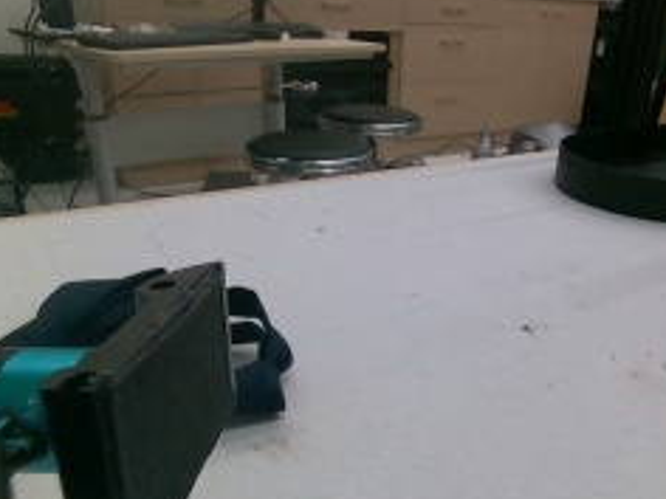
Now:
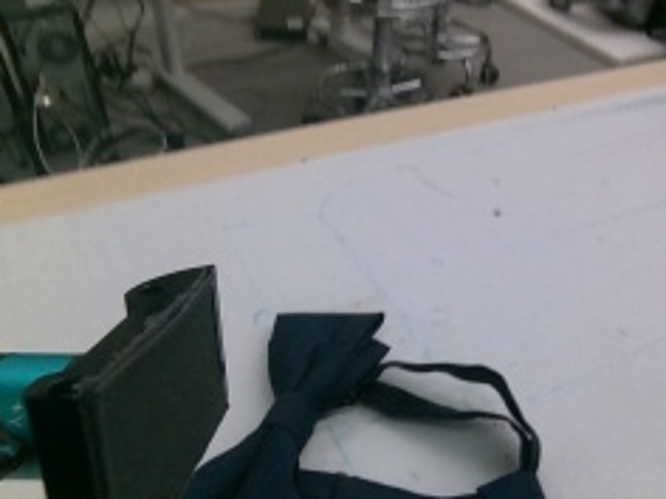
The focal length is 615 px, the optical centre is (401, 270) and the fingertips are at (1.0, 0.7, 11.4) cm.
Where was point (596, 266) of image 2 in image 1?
[404, 258]
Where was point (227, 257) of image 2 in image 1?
[42, 259]
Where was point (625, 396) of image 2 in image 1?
[401, 334]
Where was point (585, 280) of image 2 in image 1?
[389, 265]
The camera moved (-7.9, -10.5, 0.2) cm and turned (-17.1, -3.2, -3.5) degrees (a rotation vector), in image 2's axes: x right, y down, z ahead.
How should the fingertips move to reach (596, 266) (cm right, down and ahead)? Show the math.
Match in image 1: (404, 258)
Lens distortion: small
With the camera's turn undone = (404, 258) rotated by (17.1, 3.2, 3.5) degrees = (446, 69)
Parallax in y = 69 - 266 = -197 px
Pixels from centre = 69 - 270 = -201 px
Depth = (focal length * move down - pixels from centre * move ahead) / parallax = (615 * (-10.5) - (-201) * 0.2) / (-197) = (-6457.5 - (-40.2)) / (-197) = -6417.3 / (-197) = 32.6 cm
Right of the camera = (x - centre x) * depth / focal length = (596 - 401) * 32.6 / 615 = 10.3 cm
Down from the camera = (y - centre y) * depth / focal length = (266 - 270) * 32.6 / 615 = -0.2 cm
From the fingertips = (right, down, depth) - fingertips = (10.3, -0.2, 32.6) - (1.0, 0.7, 11.4) = (9.3, -0.9, 21.2) cm
Between the fingers? no
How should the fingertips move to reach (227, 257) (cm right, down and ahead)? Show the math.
Match in image 1: (42, 259)
Lens distortion: small
With the camera's turn undone = (42, 259) rotated by (17.1, 3.2, 3.5) degrees = (75, 50)
Parallax in y = 50 - 257 = -207 px
Pixels from centre = 50 - 270 = -220 px
Depth = (focal length * move down - pixels from centre * move ahead) / parallax = (615 * (-10.5) - (-220) * 0.2) / (-207) = (-6457.5 - (-44)) / (-207) = -6413.5 / (-207) = 31.0 cm
Right of the camera = (x - centre x) * depth / focal length = (227 - 401) * 31.0 / 615 = -8.8 cm
Down from the camera = (y - centre y) * depth / focal length = (257 - 270) * 31.0 / 615 = -0.7 cm
From the fingertips = (right, down, depth) - fingertips = (-8.8, -0.7, 31.0) - (1.0, 0.7, 11.4) = (-9.8, -1.4, 19.6) cm
Between the fingers? no
